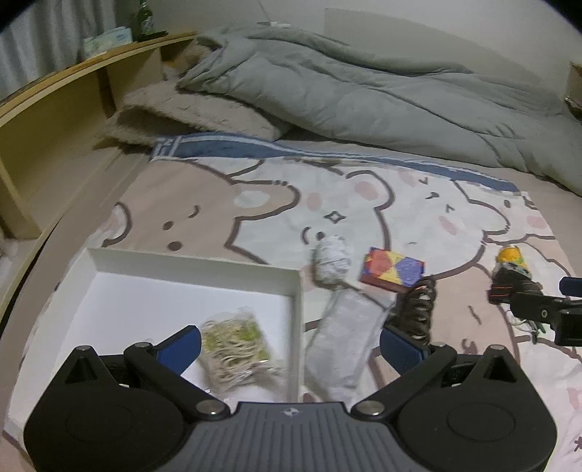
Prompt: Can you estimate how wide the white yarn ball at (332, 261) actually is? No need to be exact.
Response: Approximately 5 centimeters

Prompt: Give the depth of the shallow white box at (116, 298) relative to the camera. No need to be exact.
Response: Approximately 32 centimeters

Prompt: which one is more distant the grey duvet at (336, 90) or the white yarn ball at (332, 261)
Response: The grey duvet

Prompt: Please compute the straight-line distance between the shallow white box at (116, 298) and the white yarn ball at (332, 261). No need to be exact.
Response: Approximately 31 centimeters

